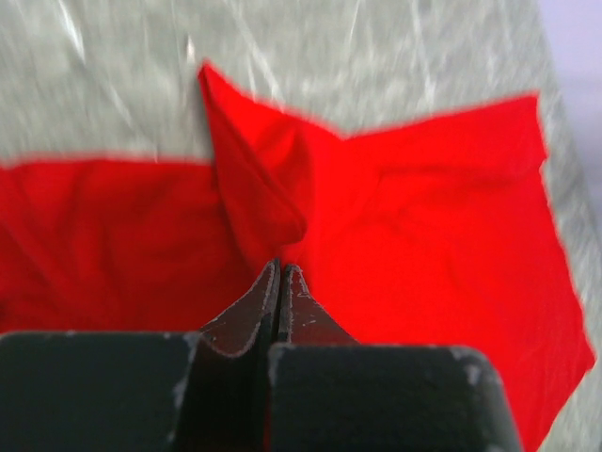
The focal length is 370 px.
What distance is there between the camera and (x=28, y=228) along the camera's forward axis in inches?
6.12

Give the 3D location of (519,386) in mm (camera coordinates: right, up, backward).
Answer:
(238, -171, -393)

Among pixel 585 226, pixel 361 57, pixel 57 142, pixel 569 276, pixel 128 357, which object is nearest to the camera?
pixel 128 357

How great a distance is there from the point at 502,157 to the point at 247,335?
0.436m

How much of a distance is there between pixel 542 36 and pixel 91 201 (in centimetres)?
67.4

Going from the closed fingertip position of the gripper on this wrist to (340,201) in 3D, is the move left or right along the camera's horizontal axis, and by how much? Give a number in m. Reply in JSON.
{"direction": "right", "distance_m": 0.036}

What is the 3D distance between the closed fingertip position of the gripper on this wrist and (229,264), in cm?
6.5

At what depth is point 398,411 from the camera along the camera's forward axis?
3.0cm

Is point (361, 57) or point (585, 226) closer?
point (361, 57)

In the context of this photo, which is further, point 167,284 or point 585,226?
point 585,226

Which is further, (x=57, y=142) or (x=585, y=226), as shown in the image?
(x=585, y=226)

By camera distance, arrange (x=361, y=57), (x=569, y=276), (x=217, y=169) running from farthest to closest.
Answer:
(x=569, y=276) → (x=361, y=57) → (x=217, y=169)

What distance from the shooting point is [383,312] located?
28.8cm

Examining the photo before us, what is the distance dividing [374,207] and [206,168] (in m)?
0.140

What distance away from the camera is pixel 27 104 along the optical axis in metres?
0.166

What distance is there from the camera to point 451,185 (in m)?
0.352

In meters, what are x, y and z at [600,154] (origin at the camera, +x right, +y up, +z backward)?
(0.484, 0.118, -0.585)

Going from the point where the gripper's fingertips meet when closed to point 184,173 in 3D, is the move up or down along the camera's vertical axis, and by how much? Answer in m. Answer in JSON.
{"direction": "up", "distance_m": 0.047}

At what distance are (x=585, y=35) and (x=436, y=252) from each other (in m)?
0.485

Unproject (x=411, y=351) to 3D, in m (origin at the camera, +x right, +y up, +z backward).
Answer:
(0.010, -0.011, -0.033)

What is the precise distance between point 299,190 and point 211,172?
5.5cm

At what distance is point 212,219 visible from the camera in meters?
0.206

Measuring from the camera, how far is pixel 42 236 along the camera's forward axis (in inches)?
6.23

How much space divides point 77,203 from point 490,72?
46.8 cm

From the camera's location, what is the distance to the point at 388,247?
11.78 inches

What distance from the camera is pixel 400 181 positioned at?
30.9 cm

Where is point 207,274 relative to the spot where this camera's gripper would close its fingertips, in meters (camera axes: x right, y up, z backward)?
(-0.044, -0.007, -0.048)
